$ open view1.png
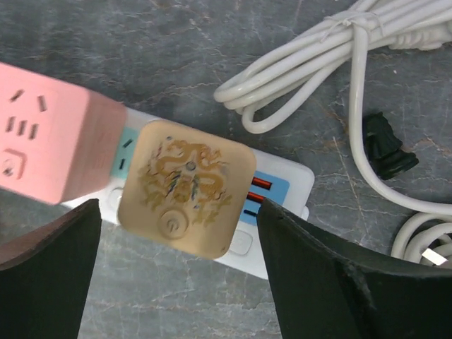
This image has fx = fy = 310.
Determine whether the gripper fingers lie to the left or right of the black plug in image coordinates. left
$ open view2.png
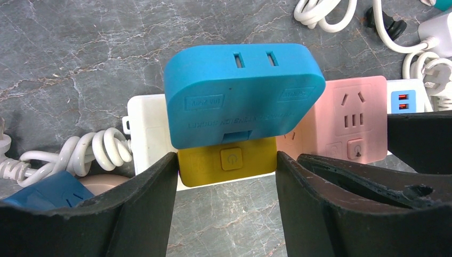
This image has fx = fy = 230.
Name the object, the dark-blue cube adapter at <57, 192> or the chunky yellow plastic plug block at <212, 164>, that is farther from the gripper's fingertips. the dark-blue cube adapter
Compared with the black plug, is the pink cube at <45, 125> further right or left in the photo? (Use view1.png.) left
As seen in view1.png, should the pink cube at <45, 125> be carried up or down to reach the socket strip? down
